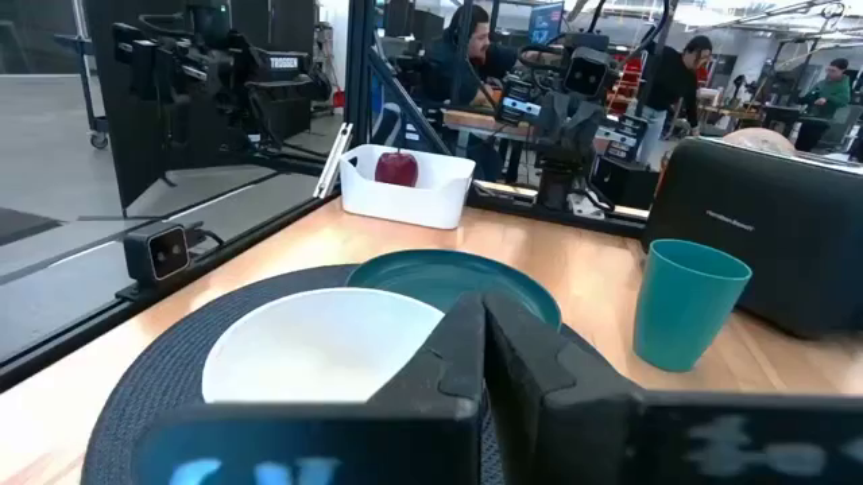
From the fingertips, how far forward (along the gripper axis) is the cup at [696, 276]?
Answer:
21.8 centimeters
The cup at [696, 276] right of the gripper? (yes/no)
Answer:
yes
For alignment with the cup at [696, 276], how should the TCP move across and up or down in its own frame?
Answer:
right: 20.1 centimeters, down: 9.1 centimeters
